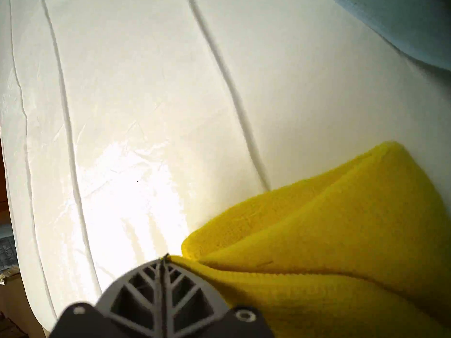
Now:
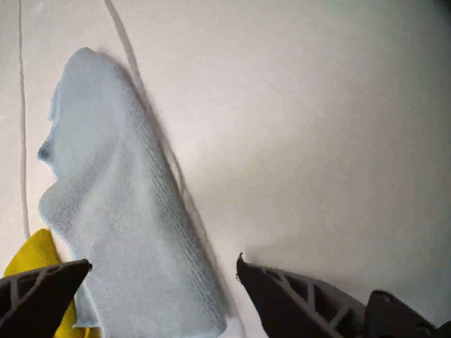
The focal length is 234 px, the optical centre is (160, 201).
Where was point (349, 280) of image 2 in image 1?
out of view
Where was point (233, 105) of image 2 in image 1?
out of view
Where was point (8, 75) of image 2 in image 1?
out of view
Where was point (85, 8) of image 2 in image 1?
out of view
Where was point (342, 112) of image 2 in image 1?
out of view
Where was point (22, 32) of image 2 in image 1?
out of view
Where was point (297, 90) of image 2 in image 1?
out of view
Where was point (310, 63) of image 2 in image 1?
out of view
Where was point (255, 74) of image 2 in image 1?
out of view
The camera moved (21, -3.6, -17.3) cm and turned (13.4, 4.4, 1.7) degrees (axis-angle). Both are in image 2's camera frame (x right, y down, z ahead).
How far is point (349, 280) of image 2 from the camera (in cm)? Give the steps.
Match in image 1: out of view, so can't triangulate
Depth by eye ≈ 9.8 cm
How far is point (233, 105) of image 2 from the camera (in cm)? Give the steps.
Match in image 1: out of view, so can't triangulate
Depth by eye ≈ 13.7 cm
